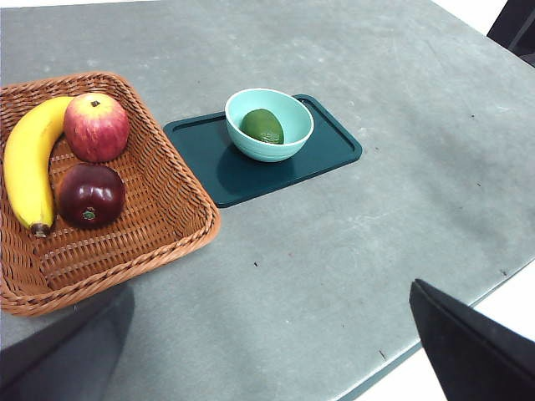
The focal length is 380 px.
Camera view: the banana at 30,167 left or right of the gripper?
left
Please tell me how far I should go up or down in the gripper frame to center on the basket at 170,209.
down: 0.085 metres
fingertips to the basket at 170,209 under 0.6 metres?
yep
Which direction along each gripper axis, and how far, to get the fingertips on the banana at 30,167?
left: 0.248 metres, then down: 0.033 metres, then forward: 0.269 metres
